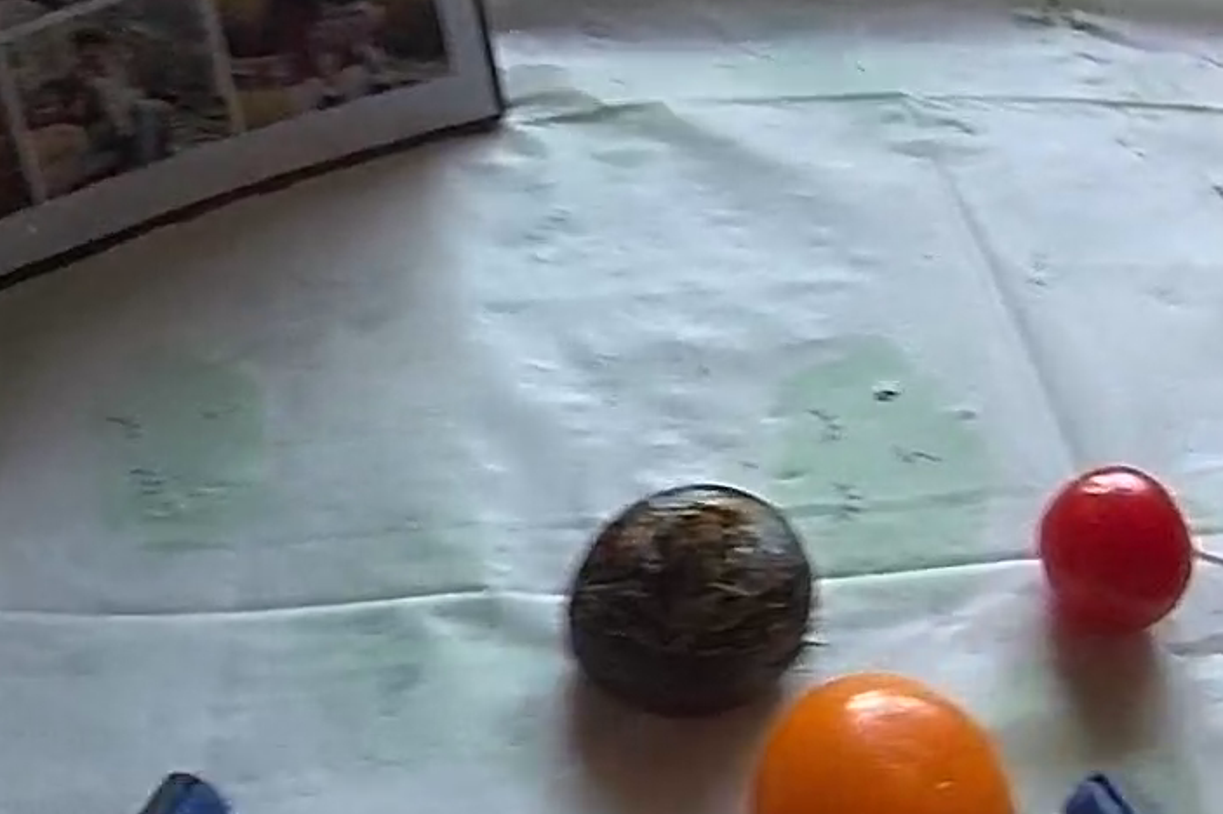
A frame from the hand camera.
**Question:** Which side of the red tomato at (1117, 540), left or right in the image, would need padding to protect it from a sideways knock against the dark round fruit at (693, 602)?
**Answer:** left

**Question:** Someone behind the camera is looking at the red tomato at (1117, 540). Which way should they turn their head to see the dark round fruit at (693, 602), right or left?
**Answer:** left

